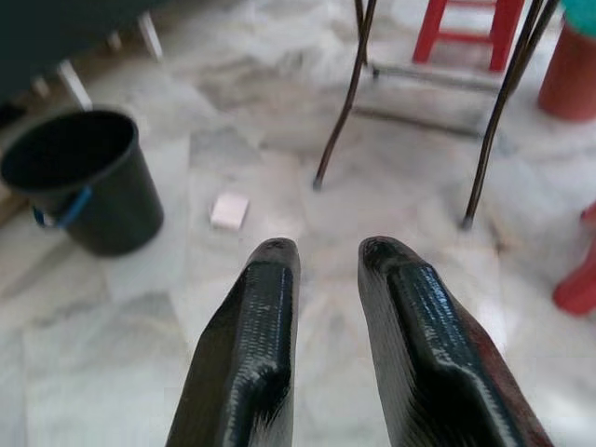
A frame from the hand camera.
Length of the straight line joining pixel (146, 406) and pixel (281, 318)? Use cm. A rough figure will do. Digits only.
87
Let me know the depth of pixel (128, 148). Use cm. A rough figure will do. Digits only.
85
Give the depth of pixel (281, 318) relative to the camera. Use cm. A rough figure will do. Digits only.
6
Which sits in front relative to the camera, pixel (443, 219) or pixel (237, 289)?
pixel (237, 289)
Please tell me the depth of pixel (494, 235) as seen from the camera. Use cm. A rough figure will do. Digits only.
97
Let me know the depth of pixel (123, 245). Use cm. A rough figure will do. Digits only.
96
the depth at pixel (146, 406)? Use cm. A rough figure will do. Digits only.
79
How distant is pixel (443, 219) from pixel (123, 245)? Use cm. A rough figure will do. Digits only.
83
